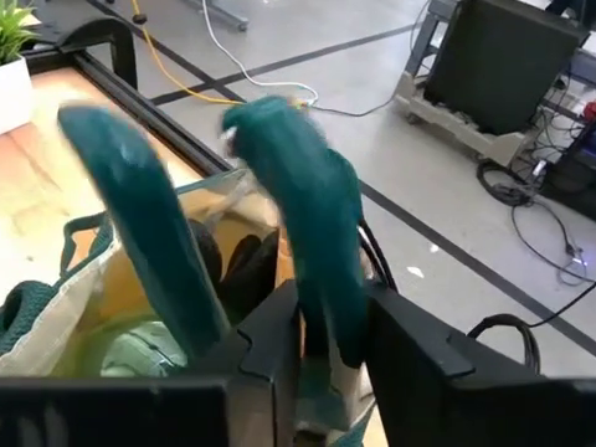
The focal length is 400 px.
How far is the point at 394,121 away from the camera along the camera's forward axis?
230.6cm

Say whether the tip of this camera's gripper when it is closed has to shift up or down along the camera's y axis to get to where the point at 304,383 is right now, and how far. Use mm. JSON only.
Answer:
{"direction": "down", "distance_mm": 20}

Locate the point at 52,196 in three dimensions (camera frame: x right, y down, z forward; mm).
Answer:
(-219, -24, 349)

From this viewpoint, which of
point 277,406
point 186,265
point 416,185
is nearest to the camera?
point 277,406

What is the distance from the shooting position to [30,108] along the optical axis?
1.315ft

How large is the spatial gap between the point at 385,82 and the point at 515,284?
63.14 inches

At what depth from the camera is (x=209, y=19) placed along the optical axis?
9.289ft

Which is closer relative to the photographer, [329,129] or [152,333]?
[152,333]

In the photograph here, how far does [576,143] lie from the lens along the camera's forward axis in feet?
6.23

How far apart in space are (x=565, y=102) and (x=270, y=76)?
162.7cm

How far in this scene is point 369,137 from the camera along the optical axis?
2133 mm

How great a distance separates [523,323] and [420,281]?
42.3 cm

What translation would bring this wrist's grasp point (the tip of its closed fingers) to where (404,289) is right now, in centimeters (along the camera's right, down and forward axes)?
(37.3, 22.0, 133.9)

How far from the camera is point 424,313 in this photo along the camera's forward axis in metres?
0.08

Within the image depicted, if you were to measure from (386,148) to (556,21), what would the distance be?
2.944 ft

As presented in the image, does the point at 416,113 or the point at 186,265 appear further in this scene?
the point at 416,113

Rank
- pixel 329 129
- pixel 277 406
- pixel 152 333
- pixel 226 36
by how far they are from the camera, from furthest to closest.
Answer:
pixel 226 36 → pixel 329 129 → pixel 152 333 → pixel 277 406

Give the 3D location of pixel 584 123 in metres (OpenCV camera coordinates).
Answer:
(1.419, -0.495, 2.001)

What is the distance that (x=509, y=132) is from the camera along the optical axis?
2056 millimetres

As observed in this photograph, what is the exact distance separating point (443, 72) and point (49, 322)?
7.653 ft

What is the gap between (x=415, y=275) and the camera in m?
1.51

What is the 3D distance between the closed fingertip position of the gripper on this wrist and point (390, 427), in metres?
0.04

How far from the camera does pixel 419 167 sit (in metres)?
2.03

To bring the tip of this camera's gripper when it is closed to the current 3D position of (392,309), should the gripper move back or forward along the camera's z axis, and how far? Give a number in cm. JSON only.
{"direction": "back", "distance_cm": 2.6}

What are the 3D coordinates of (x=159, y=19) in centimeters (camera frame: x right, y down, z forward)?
(-94.3, -139.0, 269.1)

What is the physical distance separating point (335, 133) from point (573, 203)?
4.053 feet

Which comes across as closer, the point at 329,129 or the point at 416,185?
the point at 416,185
